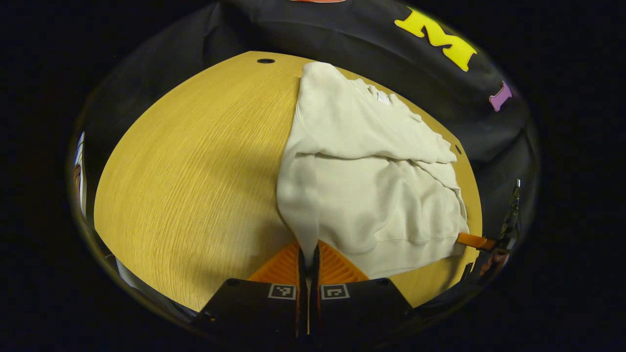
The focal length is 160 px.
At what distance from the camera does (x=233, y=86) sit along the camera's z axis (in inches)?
8.93

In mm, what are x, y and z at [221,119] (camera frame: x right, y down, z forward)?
(-135, -102, 187)

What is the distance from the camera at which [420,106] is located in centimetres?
46.6

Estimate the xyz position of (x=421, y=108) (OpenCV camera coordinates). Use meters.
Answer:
(0.451, -0.339, 0.470)

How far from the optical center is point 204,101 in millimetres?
195

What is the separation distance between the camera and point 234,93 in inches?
8.60

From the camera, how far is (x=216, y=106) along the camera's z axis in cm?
19.5

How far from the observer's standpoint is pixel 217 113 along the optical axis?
19.0cm

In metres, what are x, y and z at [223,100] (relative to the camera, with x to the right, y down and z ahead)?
(-0.154, -0.154, 0.204)

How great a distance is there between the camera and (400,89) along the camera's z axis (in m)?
0.430

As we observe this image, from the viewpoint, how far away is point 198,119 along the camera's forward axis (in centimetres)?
17.7

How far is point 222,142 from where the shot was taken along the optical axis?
0.174 m
